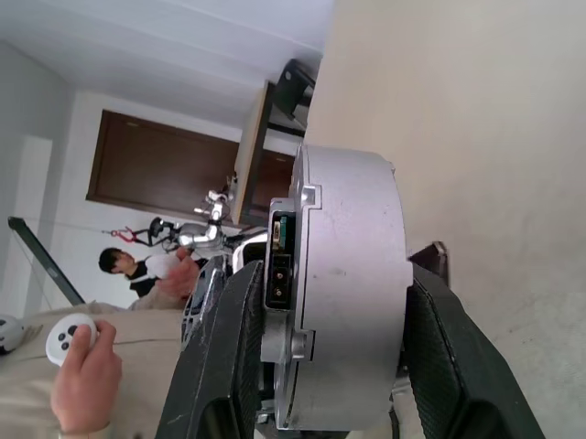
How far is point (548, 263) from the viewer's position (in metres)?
0.175

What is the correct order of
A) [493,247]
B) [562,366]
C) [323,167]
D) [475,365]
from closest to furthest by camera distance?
[475,365]
[323,167]
[562,366]
[493,247]

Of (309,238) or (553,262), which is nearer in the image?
(309,238)

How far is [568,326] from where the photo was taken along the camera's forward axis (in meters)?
0.161

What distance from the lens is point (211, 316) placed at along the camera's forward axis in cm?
7.6

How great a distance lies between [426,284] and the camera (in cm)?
8.3

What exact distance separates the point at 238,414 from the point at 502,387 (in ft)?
0.150

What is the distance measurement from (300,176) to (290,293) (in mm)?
32

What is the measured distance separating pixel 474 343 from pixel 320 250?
36 mm

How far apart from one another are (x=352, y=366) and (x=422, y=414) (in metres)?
0.017

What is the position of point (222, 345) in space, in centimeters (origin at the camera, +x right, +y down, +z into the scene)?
(-1.3, 2.5, 6.9)

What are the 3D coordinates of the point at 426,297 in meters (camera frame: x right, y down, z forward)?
(0.029, 0.018, 0.079)

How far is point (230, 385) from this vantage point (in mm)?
62

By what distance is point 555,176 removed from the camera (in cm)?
18.1

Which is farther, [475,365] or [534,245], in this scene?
[534,245]

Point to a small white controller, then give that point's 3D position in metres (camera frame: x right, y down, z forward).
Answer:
[67,334], at (-0.288, 0.156, 0.462)

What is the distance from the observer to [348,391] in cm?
8.5

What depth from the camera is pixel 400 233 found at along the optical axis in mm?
87
